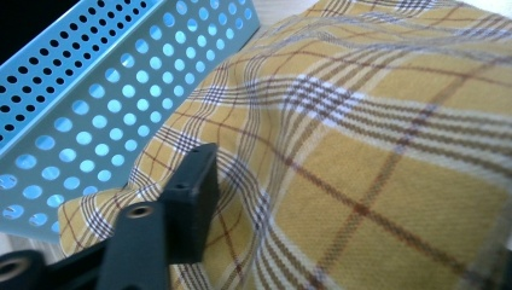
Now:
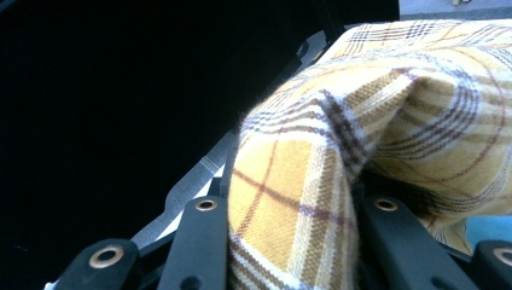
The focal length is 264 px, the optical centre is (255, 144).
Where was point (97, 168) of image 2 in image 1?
out of view
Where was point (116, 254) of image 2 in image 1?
on the gripper
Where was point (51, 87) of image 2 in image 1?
out of view
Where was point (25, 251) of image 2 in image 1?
out of view
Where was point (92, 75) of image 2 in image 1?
out of view
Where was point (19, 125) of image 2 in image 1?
out of view
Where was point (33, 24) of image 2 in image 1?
out of view
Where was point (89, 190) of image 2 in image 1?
out of view
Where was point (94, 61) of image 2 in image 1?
out of view
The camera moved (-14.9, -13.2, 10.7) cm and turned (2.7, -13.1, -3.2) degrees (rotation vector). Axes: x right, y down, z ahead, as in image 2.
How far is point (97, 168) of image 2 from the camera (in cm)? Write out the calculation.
Match in image 1: out of view, so can't triangulate
Depth: about 98.9 cm
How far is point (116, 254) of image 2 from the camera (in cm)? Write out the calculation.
Match in image 1: it moves with the camera, so can't triangulate
Depth: about 6.0 cm
